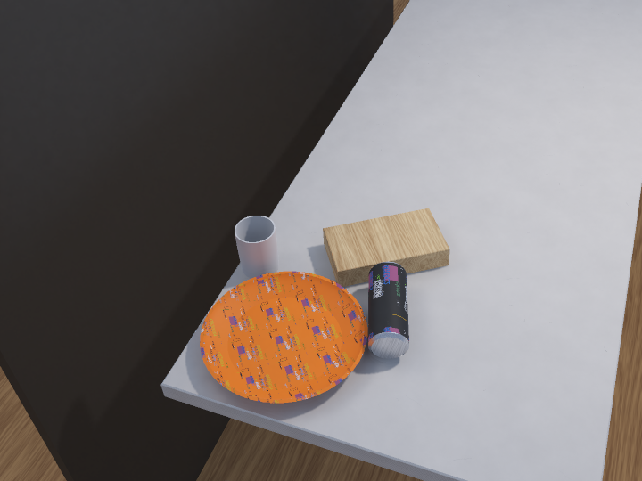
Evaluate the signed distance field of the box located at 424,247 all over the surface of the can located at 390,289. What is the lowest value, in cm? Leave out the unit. 0.8
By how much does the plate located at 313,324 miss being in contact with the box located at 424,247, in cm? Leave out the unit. 1.0
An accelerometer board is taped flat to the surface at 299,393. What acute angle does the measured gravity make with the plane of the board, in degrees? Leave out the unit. 60
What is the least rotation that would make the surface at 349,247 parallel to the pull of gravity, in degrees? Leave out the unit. 90
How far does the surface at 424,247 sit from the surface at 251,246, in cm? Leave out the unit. 24.9
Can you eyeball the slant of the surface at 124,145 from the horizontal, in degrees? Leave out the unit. 90
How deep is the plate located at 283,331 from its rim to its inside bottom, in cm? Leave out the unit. 1.7
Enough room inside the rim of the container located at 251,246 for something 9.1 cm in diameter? Nope.
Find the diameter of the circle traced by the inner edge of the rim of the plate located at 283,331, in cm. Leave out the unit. 21.4
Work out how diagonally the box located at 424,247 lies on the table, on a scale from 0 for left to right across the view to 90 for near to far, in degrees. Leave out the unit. 13
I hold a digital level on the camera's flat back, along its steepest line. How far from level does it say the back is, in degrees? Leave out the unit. 46
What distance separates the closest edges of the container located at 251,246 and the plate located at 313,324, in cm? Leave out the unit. 1.2
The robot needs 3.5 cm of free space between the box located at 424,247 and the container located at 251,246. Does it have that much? Yep.
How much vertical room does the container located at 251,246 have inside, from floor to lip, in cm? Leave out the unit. 6.8
